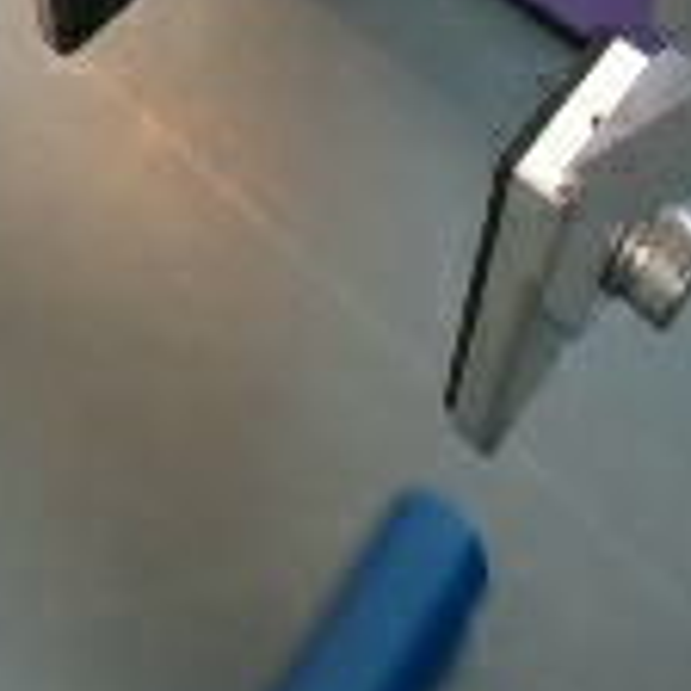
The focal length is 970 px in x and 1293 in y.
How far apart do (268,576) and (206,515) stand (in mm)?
16

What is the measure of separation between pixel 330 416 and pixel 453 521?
1.60 inches

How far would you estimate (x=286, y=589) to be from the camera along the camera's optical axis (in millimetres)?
196

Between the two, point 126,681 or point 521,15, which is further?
point 521,15

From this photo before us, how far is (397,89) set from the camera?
0.867 ft

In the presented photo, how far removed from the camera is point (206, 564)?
195mm

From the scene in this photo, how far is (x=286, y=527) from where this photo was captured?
0.202 m

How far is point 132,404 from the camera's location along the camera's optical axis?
209mm

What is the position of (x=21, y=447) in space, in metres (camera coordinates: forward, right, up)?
(0.200, -0.070, -0.016)

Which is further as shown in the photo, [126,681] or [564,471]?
[564,471]

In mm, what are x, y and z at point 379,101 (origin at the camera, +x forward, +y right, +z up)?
(261, 8, 49)

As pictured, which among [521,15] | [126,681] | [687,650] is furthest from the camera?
[521,15]

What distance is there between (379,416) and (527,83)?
9.5cm

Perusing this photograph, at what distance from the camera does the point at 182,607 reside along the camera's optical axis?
0.190 metres

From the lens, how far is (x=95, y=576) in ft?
0.624

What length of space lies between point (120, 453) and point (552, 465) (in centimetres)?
9.4

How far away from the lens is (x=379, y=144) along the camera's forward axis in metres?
0.254

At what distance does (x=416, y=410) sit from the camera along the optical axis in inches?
8.63

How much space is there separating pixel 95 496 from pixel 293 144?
0.090 m

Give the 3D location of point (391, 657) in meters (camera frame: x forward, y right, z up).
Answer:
(0.172, 0.008, -0.041)

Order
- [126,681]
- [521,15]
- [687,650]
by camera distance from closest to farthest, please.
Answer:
[126,681] → [687,650] → [521,15]

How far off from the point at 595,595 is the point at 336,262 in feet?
0.267
